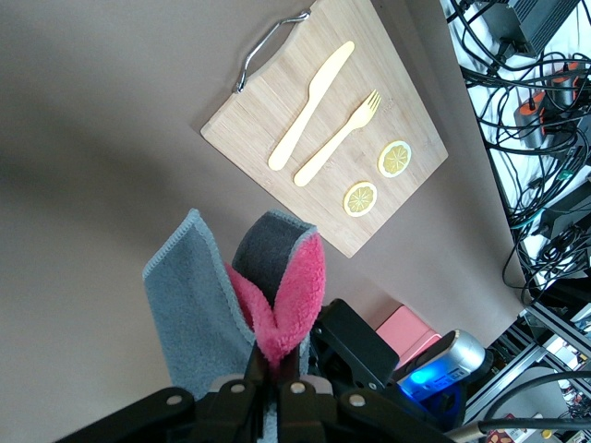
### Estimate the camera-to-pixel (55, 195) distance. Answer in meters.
0.37 m

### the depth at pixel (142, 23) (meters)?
0.33 m

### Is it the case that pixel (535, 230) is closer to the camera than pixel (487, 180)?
no

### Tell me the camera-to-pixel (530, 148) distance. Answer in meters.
0.68 m

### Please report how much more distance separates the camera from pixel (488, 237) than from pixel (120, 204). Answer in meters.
0.40 m

